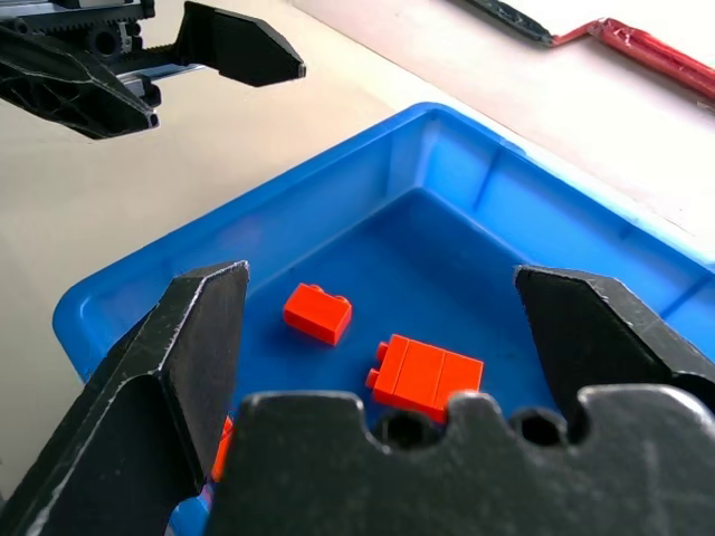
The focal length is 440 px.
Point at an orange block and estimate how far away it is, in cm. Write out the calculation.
Position in the image: (321, 315)
Endpoints: (290, 298), (347, 326)
Size in pixels = sqrt((347 - 290)^2 + (326 - 298)^2) = 64 px
Physical size ≈ 3.4 cm
Distance from the camera = focal length * physical size / size in pixels = 440 * 3.4 / 64 = 23.4 cm
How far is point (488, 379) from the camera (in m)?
0.23
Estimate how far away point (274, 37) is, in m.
0.20
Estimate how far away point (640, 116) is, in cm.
41.2
